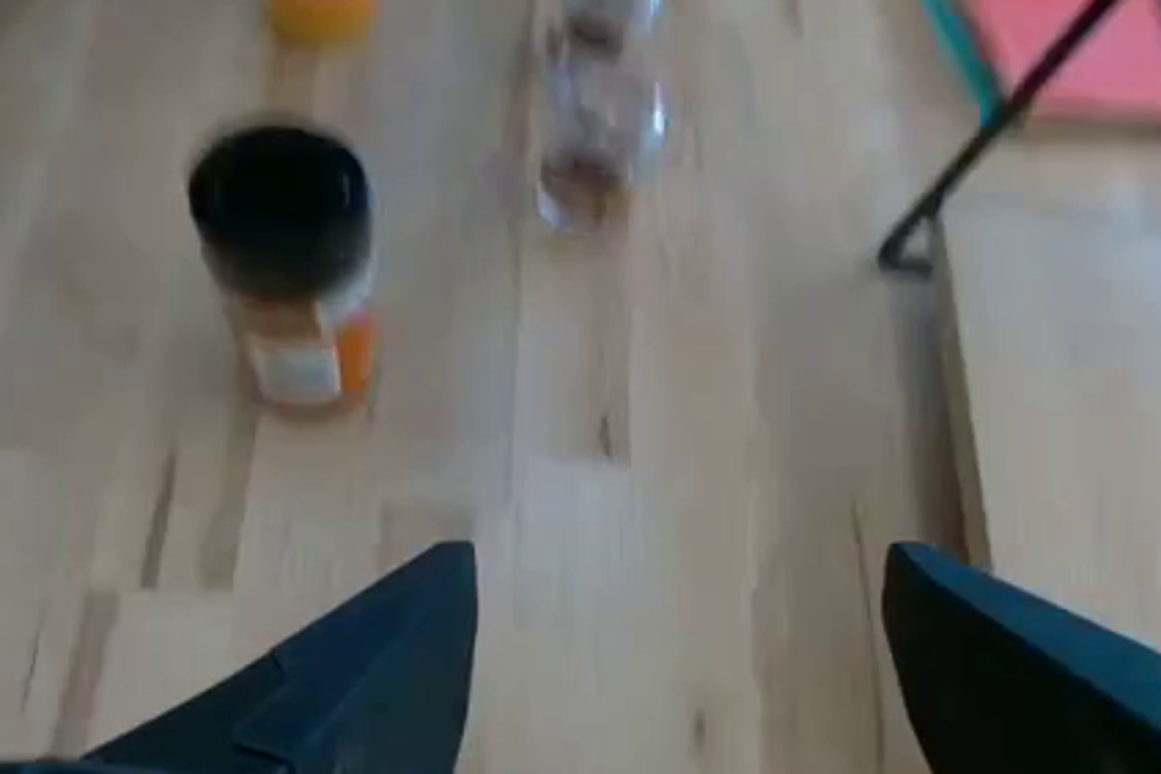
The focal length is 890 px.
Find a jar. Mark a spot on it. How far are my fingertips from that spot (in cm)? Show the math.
Where the fingertips would meet: pixel (685, 579), depth ≈ 10.9 cm
Jar: pixel (275, 185), depth ≈ 22.1 cm
Ahead = object depth - fingertip depth = 22.1 - 10.9 = 11.2 cm
Right of the fingertips ≈ -9.1 cm
Down from the fingertips ≈ -7.9 cm
Straight-line distance = sqrt(ahead^2 + right^2 + down^2) = sqrt(11.2^2 + (-9.1)^2 + (-7.9)^2) = 16.5 cm
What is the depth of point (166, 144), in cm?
33.4
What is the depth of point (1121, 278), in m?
0.357
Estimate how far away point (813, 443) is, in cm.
34.9
